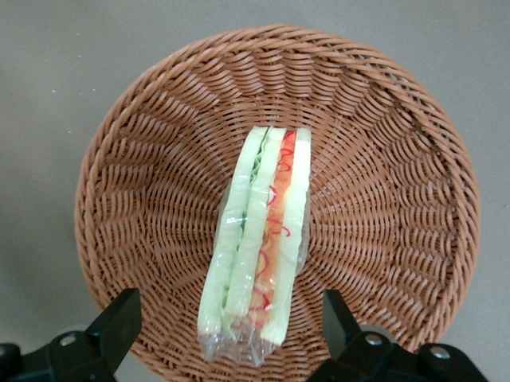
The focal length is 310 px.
[request] Relative to the gripper's current aim, how far over and up or down is the basket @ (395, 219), in cm? Tell me briefly.
[reply] About 12.9 centimetres to the right and 1.6 centimetres up.
[request] What's the approach distance from the fingertips to the basket, in cm? Tell me briefly.
[reply] Looks like 9.9 centimetres.
